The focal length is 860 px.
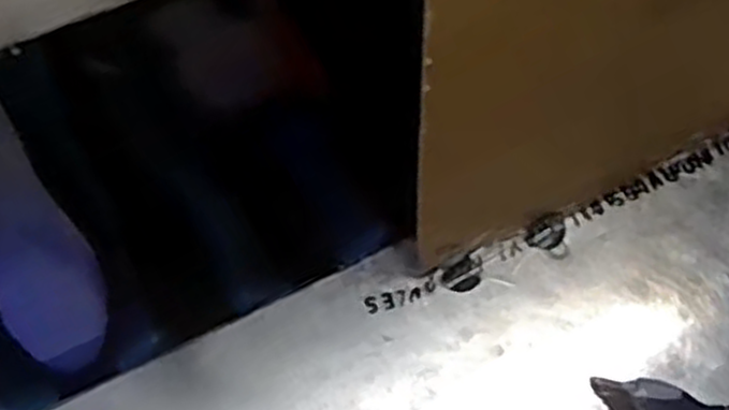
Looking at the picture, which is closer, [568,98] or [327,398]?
[327,398]

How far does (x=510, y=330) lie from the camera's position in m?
0.612

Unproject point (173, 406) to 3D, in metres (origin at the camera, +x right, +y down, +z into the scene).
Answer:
(-0.132, 0.140, 0.599)

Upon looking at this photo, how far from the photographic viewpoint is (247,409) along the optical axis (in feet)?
1.951

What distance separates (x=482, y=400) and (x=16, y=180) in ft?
1.237

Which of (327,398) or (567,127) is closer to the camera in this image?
(327,398)

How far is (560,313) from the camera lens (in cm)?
61.9

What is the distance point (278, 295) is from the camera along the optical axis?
0.635 meters

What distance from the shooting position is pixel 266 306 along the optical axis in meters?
0.629

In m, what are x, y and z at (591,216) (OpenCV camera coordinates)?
(0.176, 0.009, 0.660)

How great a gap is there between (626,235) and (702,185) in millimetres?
79

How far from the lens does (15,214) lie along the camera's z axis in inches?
25.73

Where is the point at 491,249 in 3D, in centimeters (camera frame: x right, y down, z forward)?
(9.5, 3.4, 63.7)

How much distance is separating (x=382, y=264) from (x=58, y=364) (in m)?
0.248

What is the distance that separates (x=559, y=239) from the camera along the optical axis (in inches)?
25.57

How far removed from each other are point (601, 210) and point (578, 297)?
7.8 cm

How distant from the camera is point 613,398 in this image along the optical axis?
0.322 m

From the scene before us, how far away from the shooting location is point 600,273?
0.636m

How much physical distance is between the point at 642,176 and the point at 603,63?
9.3cm

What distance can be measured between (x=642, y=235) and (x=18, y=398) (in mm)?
483

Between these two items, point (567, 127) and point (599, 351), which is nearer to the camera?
point (599, 351)
